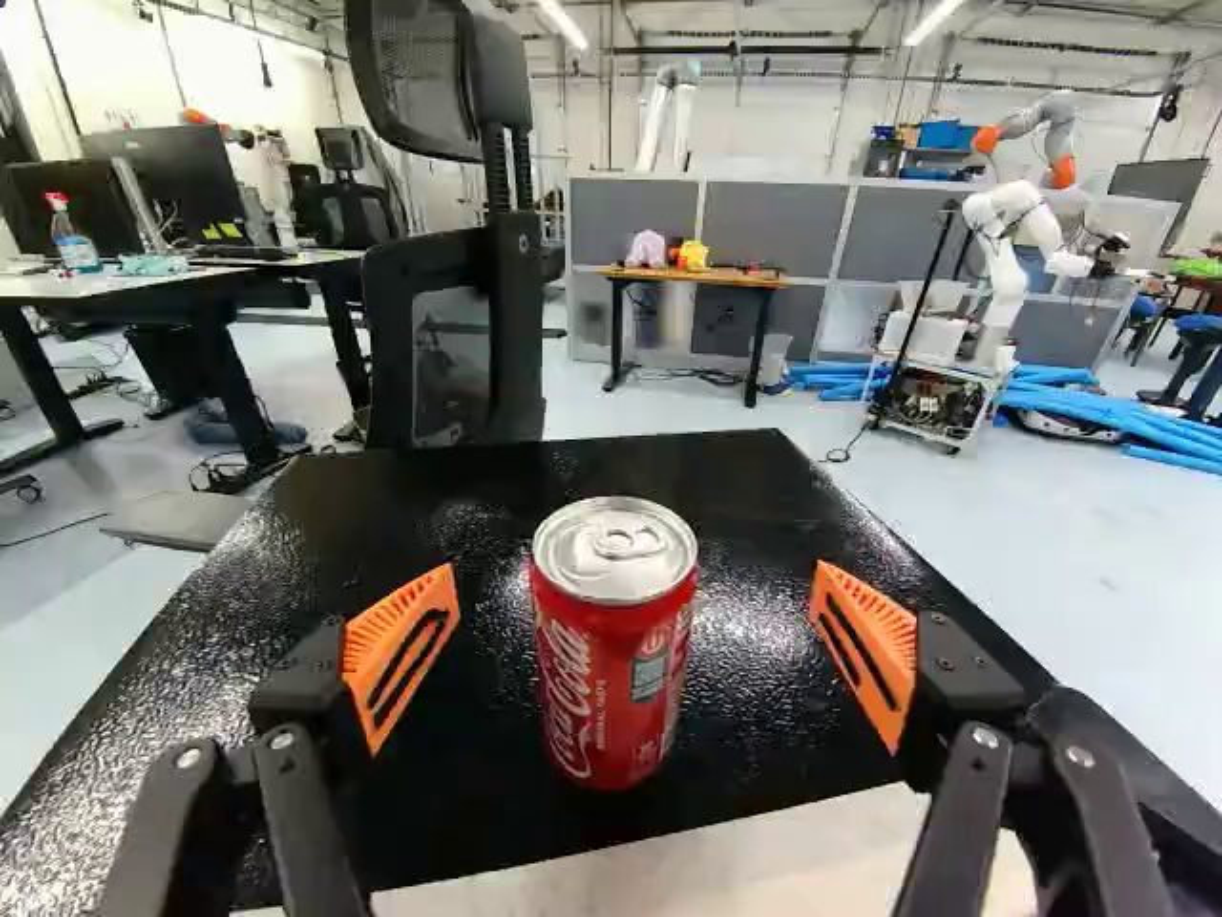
[request] If depth is the z coordinate along the optical axis, pointing away from the lens, is the depth of the black office chair at [457, 335] higher than that of the red soda can at [613, 669]?
[reply] yes
[request] With y measured upward from the image's bottom edge, is the y of the red soda can at [613, 669] less than the y of the black office chair at [457, 335]?
[reply] yes
[request] If someone said the red soda can at [613, 669] is farther from the camera than the black office chair at [457, 335], would they be right or wrong?
[reply] wrong
